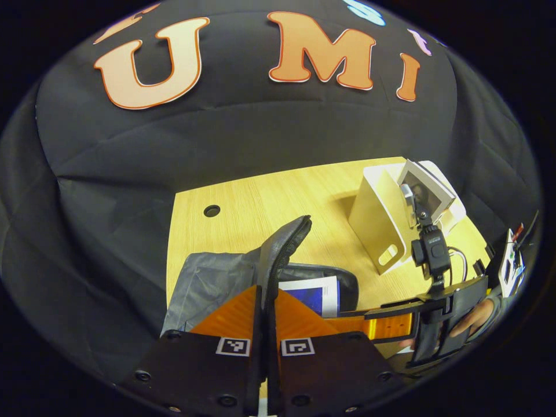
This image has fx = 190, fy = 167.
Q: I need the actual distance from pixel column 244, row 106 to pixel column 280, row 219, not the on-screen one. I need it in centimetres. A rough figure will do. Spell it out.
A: Forty centimetres.
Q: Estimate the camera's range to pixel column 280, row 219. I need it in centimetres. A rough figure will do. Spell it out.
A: Fifty-six centimetres.
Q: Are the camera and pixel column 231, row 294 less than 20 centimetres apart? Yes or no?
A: No.
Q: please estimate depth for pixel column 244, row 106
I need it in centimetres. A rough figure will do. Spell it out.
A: Forty-six centimetres.
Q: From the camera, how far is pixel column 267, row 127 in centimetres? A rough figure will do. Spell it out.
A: Fifty-five centimetres.
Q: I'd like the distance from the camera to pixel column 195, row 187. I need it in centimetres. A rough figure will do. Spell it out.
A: Sixty-seven centimetres.
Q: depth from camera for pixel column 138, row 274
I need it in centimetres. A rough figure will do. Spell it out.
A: Sixty-one centimetres.
